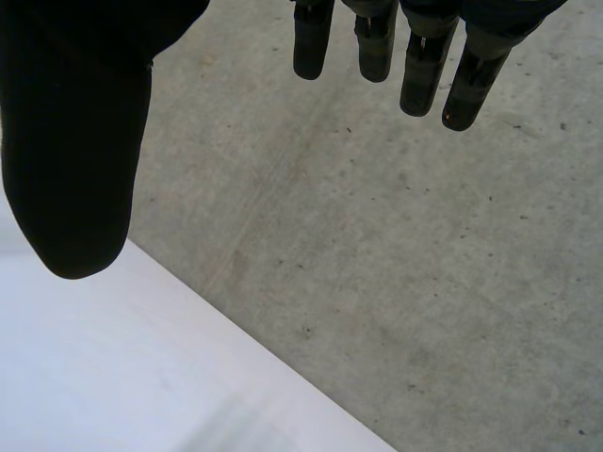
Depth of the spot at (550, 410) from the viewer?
About 22.5 in.
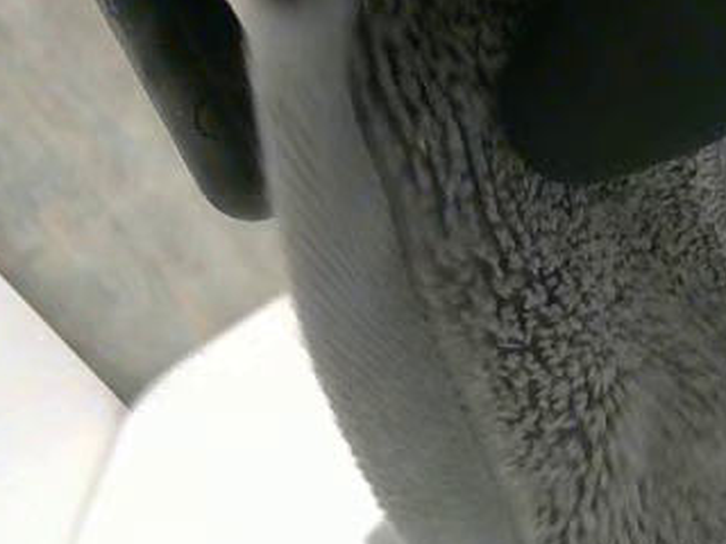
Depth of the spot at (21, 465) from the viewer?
About 24.3 in.
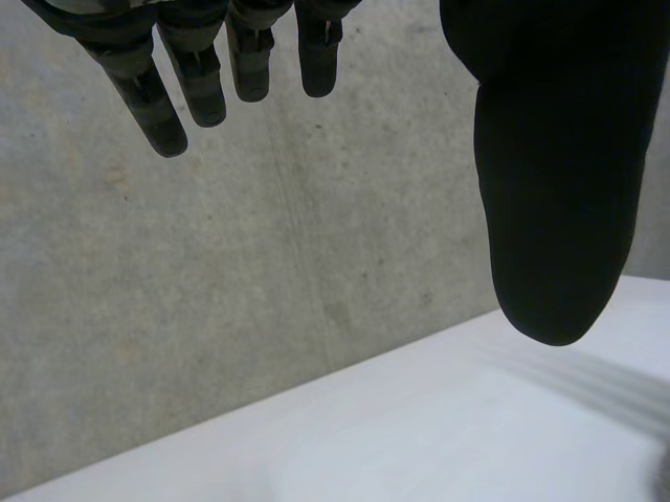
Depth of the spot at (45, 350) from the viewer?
About 22.9 in.
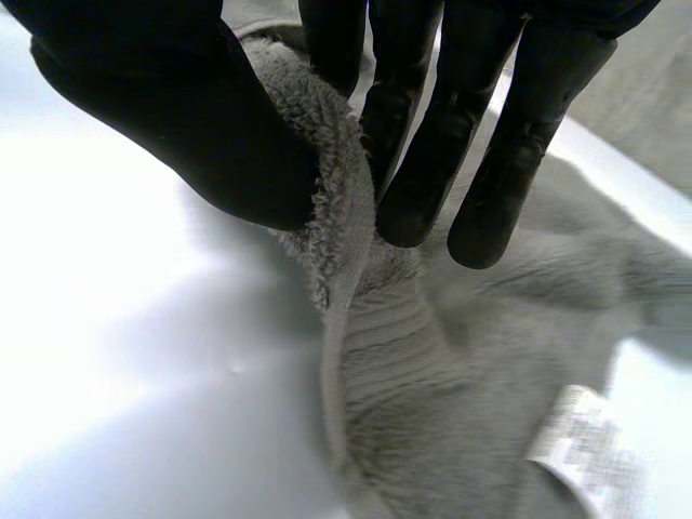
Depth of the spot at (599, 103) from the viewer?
About 23.0 in.
